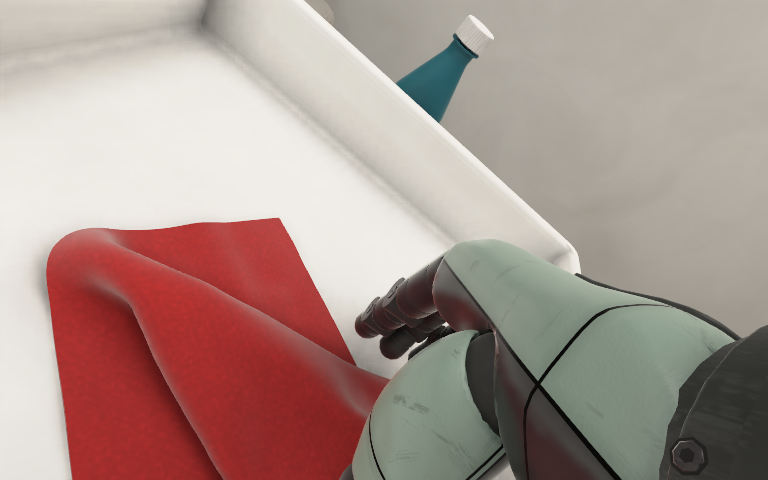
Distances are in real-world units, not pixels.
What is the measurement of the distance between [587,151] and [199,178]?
62.93 inches

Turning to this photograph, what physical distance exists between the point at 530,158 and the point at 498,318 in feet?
5.466

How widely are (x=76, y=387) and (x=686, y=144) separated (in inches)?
70.14

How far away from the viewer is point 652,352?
0.195ft

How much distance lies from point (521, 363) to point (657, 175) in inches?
69.73

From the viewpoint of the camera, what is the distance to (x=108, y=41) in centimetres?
25.5

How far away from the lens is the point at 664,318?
0.066 meters

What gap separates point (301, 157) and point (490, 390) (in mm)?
257

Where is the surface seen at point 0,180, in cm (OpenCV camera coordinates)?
(-15.8, -2.5, 17.4)

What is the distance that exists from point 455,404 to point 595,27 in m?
1.598

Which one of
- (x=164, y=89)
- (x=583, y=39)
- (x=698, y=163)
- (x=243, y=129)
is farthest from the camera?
(x=698, y=163)

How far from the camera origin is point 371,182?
0.347 m

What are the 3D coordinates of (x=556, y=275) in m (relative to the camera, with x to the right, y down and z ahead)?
(0.039, 0.008, 0.094)

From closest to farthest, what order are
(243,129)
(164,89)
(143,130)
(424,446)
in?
(424,446) → (143,130) → (164,89) → (243,129)

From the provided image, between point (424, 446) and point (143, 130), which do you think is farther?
point (143, 130)

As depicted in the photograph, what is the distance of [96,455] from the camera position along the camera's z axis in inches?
5.51

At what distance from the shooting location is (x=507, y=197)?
331 mm

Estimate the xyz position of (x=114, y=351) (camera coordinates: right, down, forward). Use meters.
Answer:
(-0.103, 0.043, 0.161)

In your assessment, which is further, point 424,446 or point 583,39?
point 583,39

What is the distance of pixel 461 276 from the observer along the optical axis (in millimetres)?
116

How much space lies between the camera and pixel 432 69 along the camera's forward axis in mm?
352

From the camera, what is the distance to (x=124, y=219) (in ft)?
0.644

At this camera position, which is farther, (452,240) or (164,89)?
(452,240)
